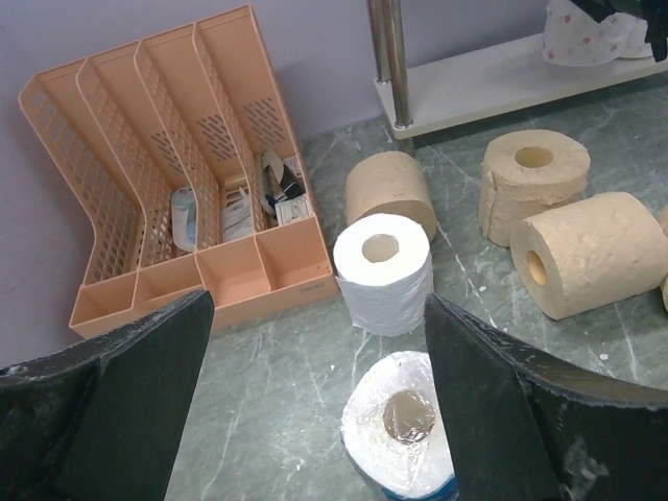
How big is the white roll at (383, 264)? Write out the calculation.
Physical size ≈ 14.3 cm
Endpoints: (376, 214), (393, 335)
Apparent size = sqrt((393 - 376)^2 + (335 - 214)^2) = 122 px
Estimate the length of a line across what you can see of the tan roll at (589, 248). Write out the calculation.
Physical size ≈ 10.6 cm
Endpoints: (575, 202), (607, 303)
Apparent size = sqrt((607 - 575)^2 + (303 - 202)^2) = 106 px
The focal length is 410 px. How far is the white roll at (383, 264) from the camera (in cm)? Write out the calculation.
Depth = focal length * physical size / apparent size = 410 * 14.3 / 122 = 48.1 cm
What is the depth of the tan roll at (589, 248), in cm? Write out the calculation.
Depth = focal length * physical size / apparent size = 410 * 10.6 / 106 = 41.0 cm
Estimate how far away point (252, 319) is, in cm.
54.9
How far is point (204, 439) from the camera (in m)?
0.46
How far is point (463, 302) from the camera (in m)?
0.49
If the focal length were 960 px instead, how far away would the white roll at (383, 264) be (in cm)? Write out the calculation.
Depth = focal length * physical size / apparent size = 960 * 14.3 / 122 = 112.5 cm
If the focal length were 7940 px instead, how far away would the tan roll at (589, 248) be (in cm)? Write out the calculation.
Depth = focal length * physical size / apparent size = 7940 * 10.6 / 106 = 794.0 cm
